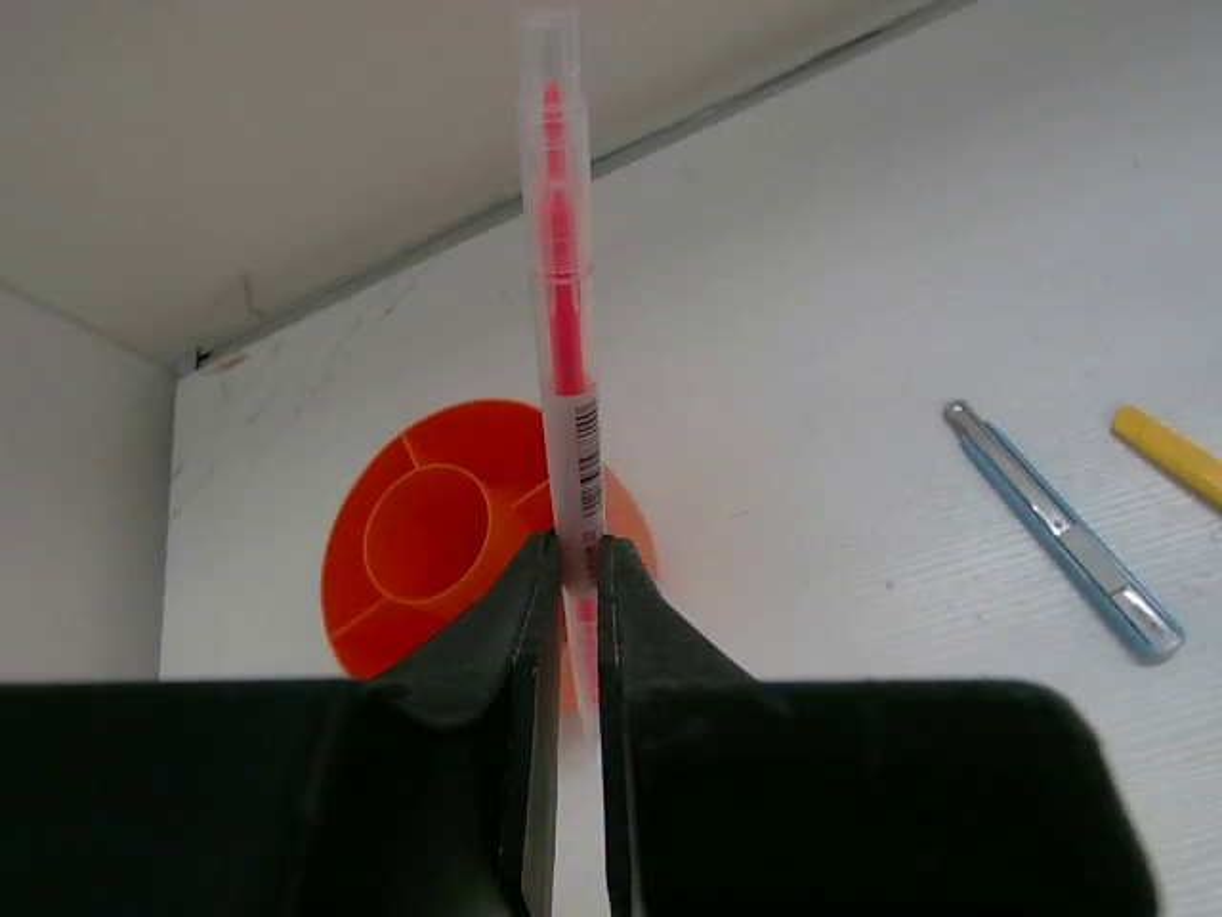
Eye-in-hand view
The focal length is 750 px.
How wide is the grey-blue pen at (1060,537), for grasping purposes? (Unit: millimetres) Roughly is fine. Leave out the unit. 21
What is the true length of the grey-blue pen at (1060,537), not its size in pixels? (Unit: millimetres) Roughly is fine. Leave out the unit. 142
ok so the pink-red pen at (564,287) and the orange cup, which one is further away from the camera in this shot orange cup
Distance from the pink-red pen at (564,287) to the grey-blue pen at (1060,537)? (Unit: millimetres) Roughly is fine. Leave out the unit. 303
